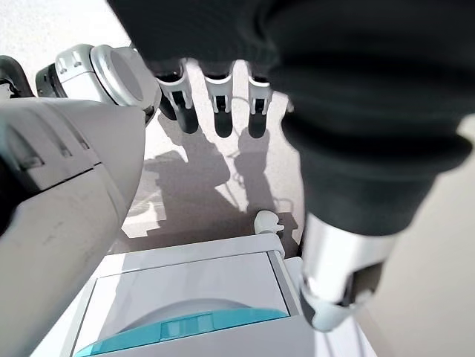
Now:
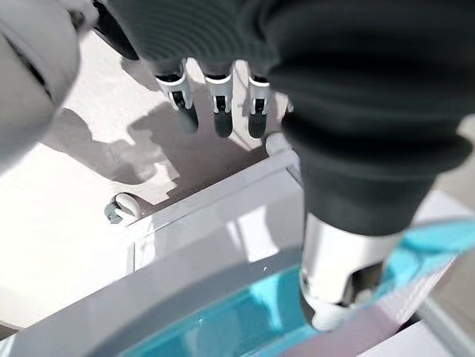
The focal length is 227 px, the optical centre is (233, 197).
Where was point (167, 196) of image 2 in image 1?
[146, 234]
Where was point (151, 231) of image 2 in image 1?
[119, 271]
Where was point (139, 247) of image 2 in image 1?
[100, 285]
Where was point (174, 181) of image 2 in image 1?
[160, 222]
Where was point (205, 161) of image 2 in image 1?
[197, 214]
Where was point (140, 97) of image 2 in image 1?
[160, 146]
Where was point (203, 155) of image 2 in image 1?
[196, 209]
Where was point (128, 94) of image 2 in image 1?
[151, 139]
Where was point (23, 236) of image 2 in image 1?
out of view
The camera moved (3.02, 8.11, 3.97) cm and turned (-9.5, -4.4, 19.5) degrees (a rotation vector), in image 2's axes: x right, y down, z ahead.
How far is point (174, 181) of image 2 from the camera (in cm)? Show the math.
Same point in image 1: (160, 222)
Lens distortion: small
Corrected for the turn = (160, 222) rotated by (9.5, 4.4, -19.5) degrees = (185, 204)
Shift in y = 204 − 181 = 23 px
Pixels from centre = 204 − 197 = 7 px
Depth = (focal length × move down − pixels from centre × move ahead) ÷ shift = (227 × 8.11 − 7 × 3.97) ÷ 23 = (1840.97 − 27.79) ÷ 23 = 1813.18 ÷ 23 = 78.8 cm
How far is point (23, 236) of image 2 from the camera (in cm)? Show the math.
Same point in image 1: out of view, so can't triangulate
Depth by eye ≈ 77.7 cm
